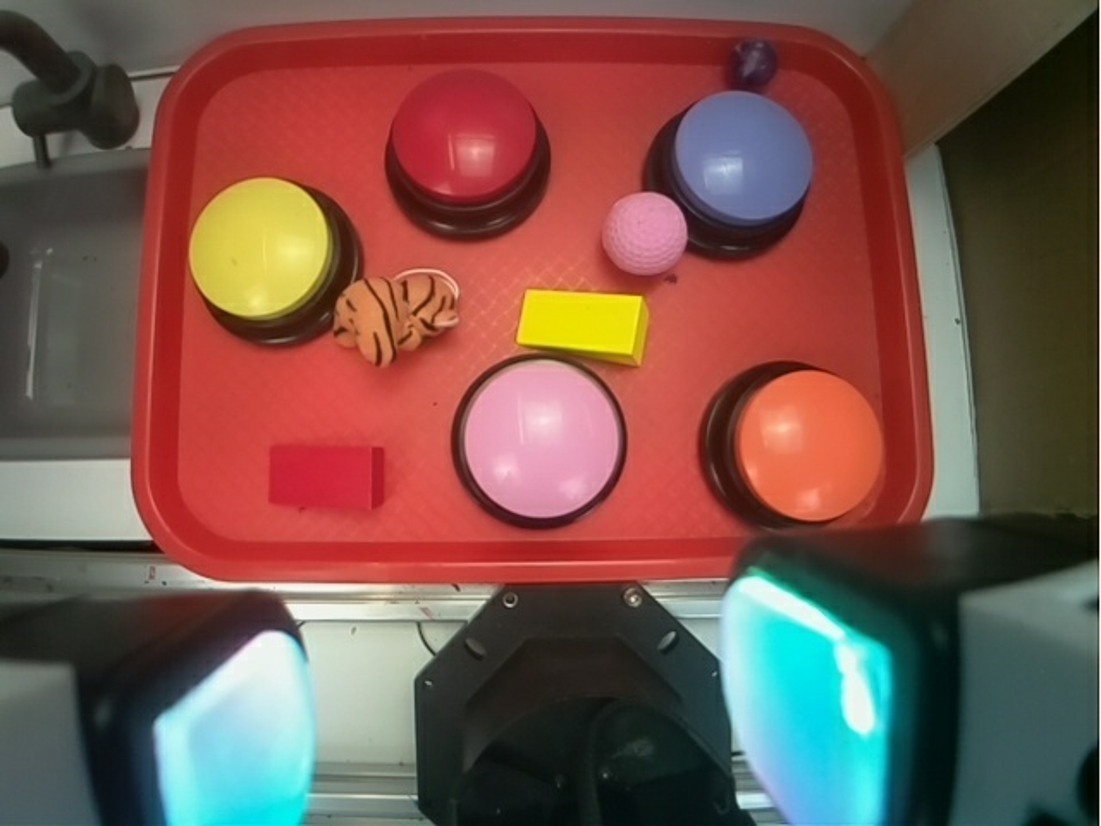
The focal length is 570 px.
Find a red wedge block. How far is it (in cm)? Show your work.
Location: (329, 475)
Edges: (325, 509), (327, 446)
Size in the image = sqrt((327 - 325)^2 + (509 - 446)^2) = 63 px
Real size: about 3.1 cm
Distance = focal length * real size / size in the image = 570 * 3.1 / 63 = 28.0 cm
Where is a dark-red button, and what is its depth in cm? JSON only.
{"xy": [467, 141], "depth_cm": 26.8}
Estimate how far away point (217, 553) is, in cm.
27.4
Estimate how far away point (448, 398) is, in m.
0.294
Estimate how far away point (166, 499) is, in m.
0.279
